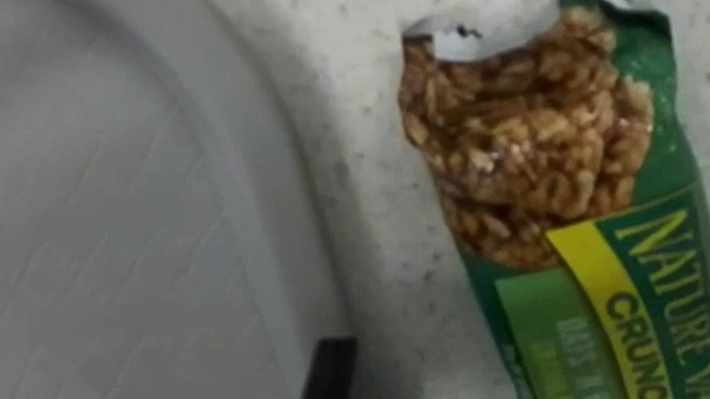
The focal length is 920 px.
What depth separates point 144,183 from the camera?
0.175m

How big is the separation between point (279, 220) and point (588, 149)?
52 mm

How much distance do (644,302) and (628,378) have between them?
0.016m

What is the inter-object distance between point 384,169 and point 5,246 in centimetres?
7.5

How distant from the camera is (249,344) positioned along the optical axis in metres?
0.189

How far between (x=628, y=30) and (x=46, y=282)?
12.0 centimetres

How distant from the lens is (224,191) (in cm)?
17.4

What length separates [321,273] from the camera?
161 millimetres

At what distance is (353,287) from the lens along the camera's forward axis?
18.3cm

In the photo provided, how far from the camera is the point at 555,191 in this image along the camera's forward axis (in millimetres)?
144

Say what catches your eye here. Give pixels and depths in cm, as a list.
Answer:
- green Nature Valley granola bar [605, 327]: 15.3 cm
- grey tray [239, 111]: 14.9 cm

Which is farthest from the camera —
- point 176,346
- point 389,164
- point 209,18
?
point 176,346

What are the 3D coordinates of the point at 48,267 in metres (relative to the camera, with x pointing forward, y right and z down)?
(0.186, -0.059, 0.014)

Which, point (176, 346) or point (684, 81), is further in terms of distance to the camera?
point (176, 346)

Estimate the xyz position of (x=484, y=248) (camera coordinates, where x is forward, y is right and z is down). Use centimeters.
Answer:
(15.1, 2.1, 0.8)

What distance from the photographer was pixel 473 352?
0.187 meters

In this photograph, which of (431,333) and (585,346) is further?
(431,333)

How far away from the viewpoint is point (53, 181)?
0.177 metres
